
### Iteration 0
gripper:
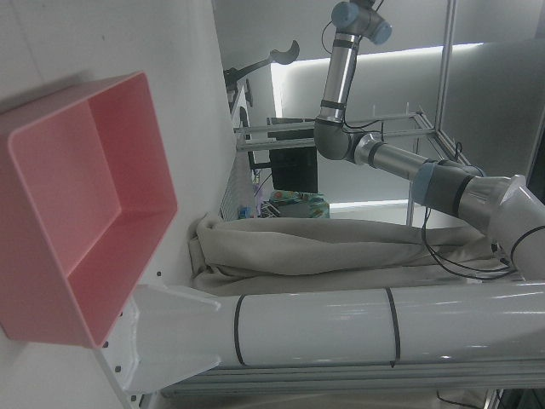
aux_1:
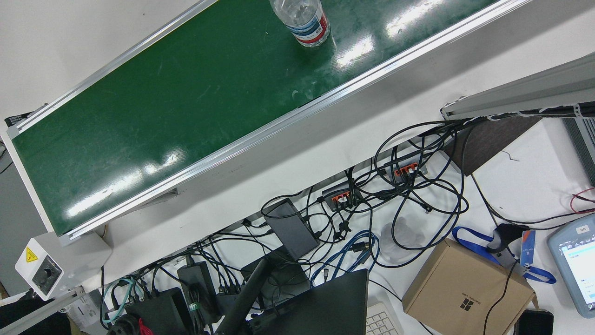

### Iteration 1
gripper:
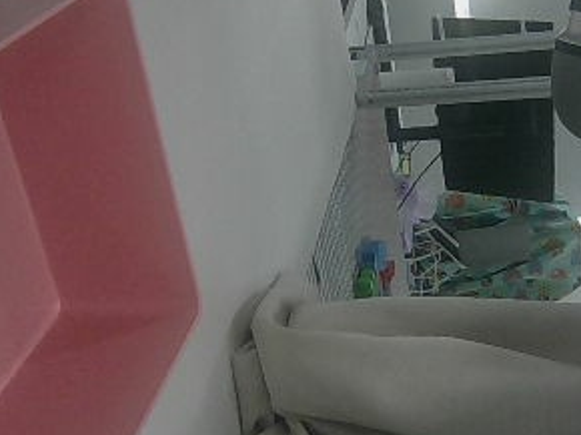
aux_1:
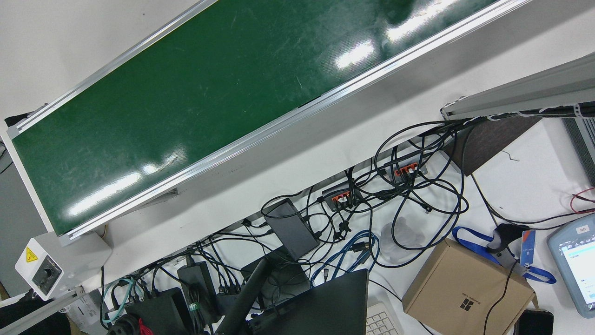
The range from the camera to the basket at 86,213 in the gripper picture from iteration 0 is 59 cm.
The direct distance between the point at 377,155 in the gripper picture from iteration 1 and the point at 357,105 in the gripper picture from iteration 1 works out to 24 cm.

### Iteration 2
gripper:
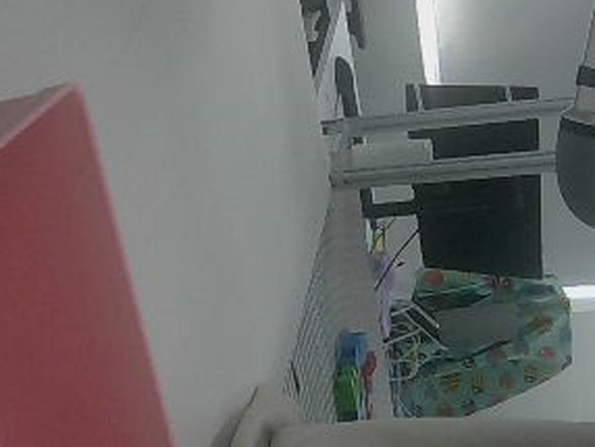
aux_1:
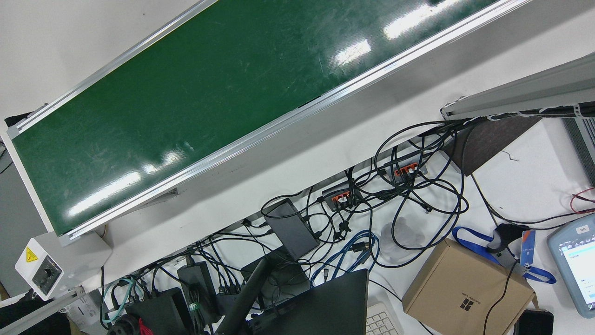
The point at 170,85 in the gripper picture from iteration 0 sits 100 cm from the camera.
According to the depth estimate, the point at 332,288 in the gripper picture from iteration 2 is 163 cm from the camera.
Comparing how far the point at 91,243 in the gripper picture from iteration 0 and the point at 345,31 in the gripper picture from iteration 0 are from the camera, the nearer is the point at 91,243 in the gripper picture from iteration 0.
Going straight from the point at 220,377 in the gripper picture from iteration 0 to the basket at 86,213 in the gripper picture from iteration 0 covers 45 cm.
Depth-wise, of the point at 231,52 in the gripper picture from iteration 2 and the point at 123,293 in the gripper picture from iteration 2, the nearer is the point at 123,293 in the gripper picture from iteration 2.
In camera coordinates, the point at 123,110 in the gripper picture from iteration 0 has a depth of 61 cm.
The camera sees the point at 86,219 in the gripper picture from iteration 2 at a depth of 47 cm.
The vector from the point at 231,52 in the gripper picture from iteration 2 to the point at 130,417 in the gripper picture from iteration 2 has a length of 67 cm.
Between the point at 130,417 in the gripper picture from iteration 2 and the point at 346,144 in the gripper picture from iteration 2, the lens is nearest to the point at 130,417 in the gripper picture from iteration 2.
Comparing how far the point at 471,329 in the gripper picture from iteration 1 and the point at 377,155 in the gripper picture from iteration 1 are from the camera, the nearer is the point at 471,329 in the gripper picture from iteration 1.
